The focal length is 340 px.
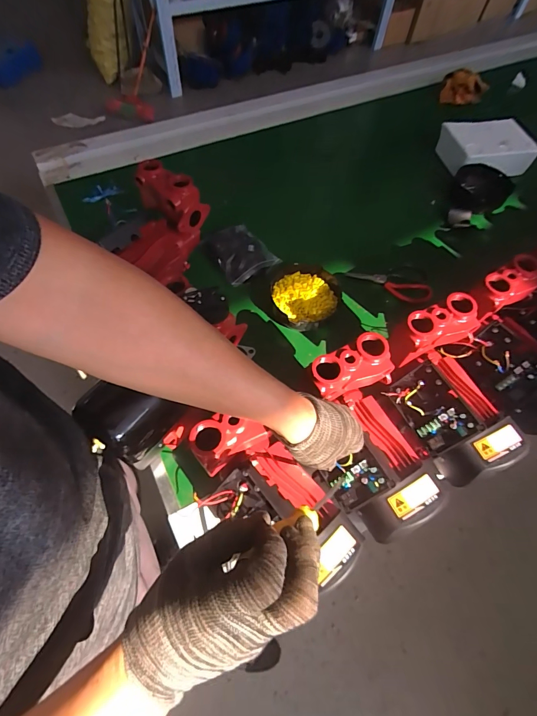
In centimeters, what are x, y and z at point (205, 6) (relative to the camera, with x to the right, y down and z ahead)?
(-35.8, -200.1, 195.0)

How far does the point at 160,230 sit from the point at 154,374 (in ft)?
1.532

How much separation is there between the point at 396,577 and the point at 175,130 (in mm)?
1540

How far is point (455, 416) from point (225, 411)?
0.346 metres

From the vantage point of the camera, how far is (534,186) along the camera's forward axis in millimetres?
851

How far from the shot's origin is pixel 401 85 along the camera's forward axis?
111.4cm

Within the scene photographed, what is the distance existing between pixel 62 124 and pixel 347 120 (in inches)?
81.07

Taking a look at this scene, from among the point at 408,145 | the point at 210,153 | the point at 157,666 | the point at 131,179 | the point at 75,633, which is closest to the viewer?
the point at 157,666

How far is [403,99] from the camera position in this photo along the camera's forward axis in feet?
3.431

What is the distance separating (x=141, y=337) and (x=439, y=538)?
51.01 inches

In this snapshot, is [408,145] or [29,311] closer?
[29,311]

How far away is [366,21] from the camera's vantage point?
82.40 inches

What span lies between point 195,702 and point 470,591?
35.35 inches

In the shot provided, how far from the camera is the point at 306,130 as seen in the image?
40.79 inches

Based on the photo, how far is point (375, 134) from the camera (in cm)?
108.6

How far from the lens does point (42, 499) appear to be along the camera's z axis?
24.6 centimetres

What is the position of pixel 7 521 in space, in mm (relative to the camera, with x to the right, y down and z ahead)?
(-173, 108, 227)

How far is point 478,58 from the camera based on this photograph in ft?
3.508

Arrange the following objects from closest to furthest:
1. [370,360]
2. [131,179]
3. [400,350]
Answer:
[370,360], [400,350], [131,179]

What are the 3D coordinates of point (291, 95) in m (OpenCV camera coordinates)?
(0.072, -0.811, 1.057)

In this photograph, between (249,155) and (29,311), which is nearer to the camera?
(29,311)

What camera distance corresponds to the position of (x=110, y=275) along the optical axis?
25.0 centimetres

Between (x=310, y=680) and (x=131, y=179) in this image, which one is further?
(x=310, y=680)
